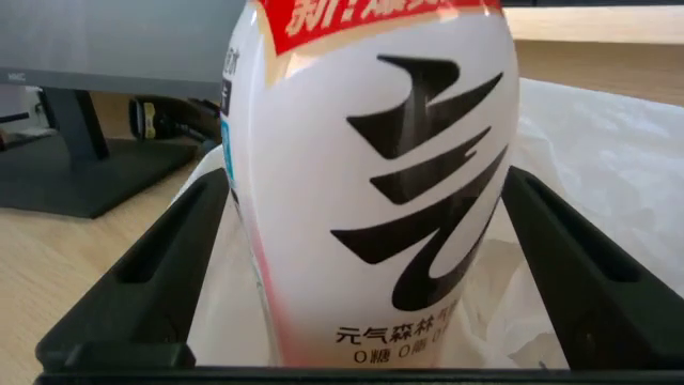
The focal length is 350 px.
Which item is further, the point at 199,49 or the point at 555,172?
the point at 199,49

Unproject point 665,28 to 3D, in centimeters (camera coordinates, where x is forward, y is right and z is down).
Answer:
(18.4, 17.1, -8.7)

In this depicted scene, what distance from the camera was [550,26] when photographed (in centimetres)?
20.8

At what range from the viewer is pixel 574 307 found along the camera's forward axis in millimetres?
82

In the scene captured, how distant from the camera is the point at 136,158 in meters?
0.413

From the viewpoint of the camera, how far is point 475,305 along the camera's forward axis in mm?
205

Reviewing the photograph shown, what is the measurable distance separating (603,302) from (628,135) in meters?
0.088

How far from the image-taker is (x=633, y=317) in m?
0.067

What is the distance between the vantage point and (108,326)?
0.063 metres

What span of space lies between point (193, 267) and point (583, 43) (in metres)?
0.245

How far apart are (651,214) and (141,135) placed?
1.835 feet

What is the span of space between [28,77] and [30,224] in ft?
0.489

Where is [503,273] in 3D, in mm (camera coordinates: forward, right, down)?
(209, 98, 48)

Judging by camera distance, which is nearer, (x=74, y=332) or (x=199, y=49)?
(x=74, y=332)

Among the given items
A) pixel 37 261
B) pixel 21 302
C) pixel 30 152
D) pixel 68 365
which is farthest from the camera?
pixel 30 152

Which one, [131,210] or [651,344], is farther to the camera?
[131,210]

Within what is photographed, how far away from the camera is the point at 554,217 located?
0.306 feet

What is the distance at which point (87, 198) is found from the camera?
1.078 feet

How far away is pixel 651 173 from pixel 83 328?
0.177 m

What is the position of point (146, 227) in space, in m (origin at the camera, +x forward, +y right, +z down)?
(0.307, -0.169, 0.030)

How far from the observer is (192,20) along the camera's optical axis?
30.2cm

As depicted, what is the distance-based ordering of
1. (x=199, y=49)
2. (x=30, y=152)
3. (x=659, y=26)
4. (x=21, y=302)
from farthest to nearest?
(x=30, y=152)
(x=199, y=49)
(x=21, y=302)
(x=659, y=26)

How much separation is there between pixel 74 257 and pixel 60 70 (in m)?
0.192
